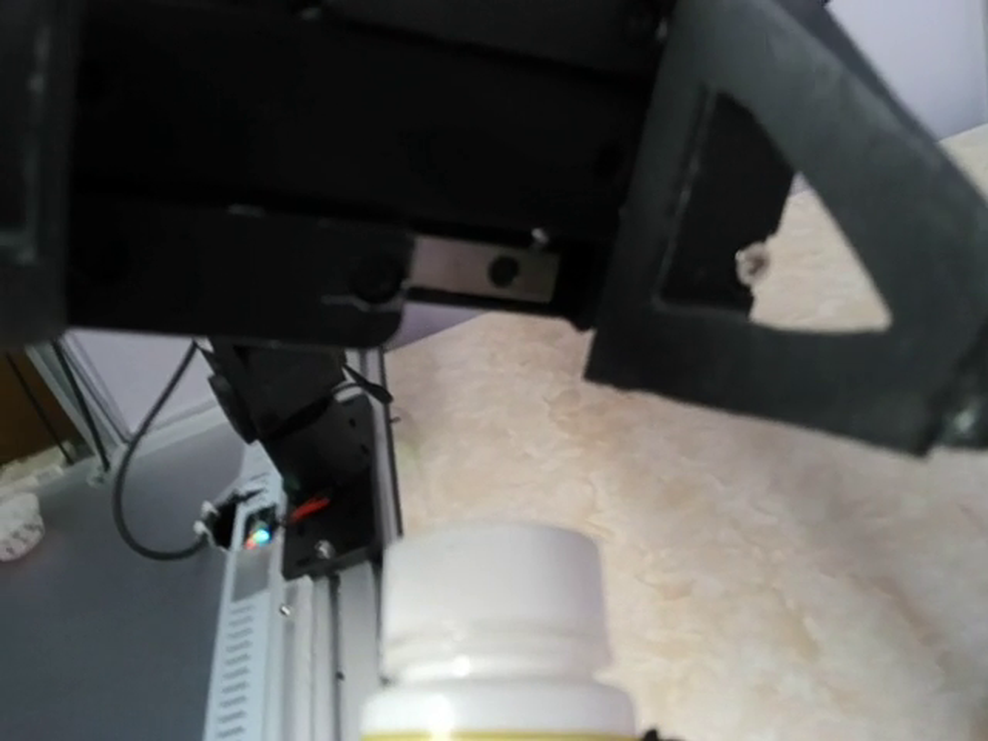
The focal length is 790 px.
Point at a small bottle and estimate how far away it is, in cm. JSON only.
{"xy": [496, 647], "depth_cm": 8.1}
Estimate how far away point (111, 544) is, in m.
0.608
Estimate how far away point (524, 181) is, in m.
0.116
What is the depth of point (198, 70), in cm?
9.7
